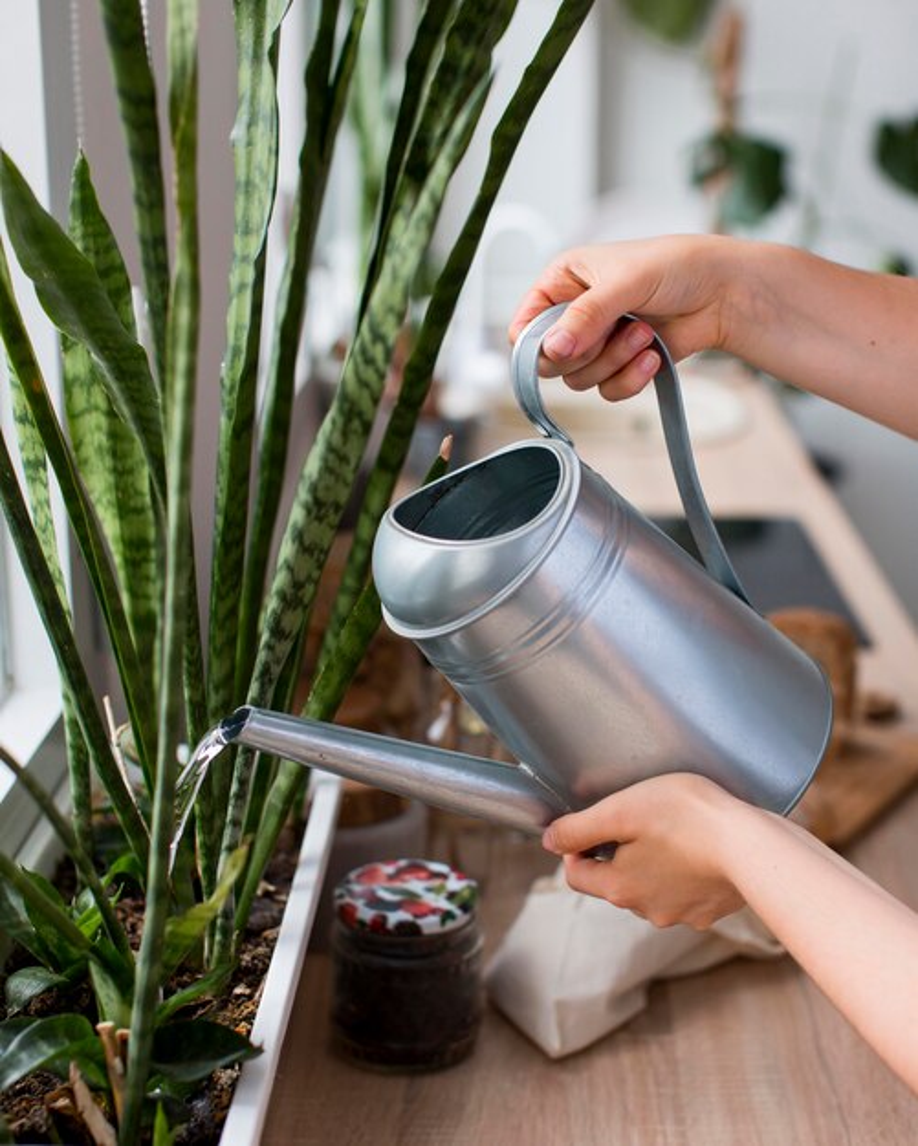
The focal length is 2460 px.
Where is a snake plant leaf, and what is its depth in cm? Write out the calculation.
Pixel: (341, 443)
Edge pixels: (217, 949), (488, 77)
Size in the image = sqrt((488 - 217)^2 + (949 - 77)^2) = 913 px
Actual size ≈ 39.6 cm
Distance = focal length * actual size / size in the image = 2460 * 39.6 / 913 = 106.7 cm
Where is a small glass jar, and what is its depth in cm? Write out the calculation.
Pixel: (405, 965)
Edge pixels: (404, 1070), (407, 861)
Size in the image = sqrt((407 - 404)^2 + (1070 - 861)^2) = 209 px
Actual size ≈ 10.5 cm
Distance = focal length * actual size / size in the image = 2460 * 10.5 / 209 = 123.6 cm
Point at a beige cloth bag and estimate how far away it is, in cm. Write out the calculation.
Pixel: (600, 963)
Edge pixels: (486, 982), (768, 934)
Size in the image = sqrt((768 - 486)^2 + (982 - 934)^2) = 286 px
Actual size ≈ 15.1 cm
Distance = focal length * actual size / size in the image = 2460 * 15.1 / 286 = 129.9 cm
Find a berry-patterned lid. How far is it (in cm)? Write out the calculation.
Pixel: (405, 897)
Edge pixels: (336, 899), (477, 896)
Size in the image = sqrt((477 - 336)^2 + (899 - 896)^2) = 141 px
Actual size ≈ 7.2 cm
Distance = focal length * actual size / size in the image = 2460 * 7.2 / 141 = 125.6 cm
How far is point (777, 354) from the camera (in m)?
1.287
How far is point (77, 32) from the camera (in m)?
1.298
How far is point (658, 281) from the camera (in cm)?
119.5
